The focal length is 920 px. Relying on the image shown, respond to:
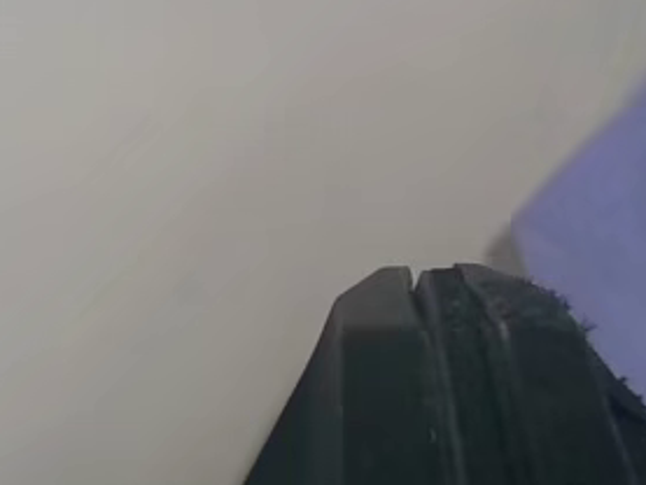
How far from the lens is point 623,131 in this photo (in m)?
0.15

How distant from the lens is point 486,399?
66 mm

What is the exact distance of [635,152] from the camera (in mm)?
143

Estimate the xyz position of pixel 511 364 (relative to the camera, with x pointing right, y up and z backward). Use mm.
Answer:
(14, -9, -67)

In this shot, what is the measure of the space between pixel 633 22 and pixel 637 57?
0.01 metres

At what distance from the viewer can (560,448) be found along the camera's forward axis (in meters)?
0.06

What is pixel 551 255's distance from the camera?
130 millimetres

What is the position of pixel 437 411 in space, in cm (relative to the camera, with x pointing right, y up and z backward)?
(0.8, -1.2, -6.5)

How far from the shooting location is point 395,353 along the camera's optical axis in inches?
2.78

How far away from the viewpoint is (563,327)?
0.07m

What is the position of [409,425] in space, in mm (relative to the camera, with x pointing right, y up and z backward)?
(6, -13, -64)

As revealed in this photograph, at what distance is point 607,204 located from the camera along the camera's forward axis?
0.446ft

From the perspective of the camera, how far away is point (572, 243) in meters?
0.13
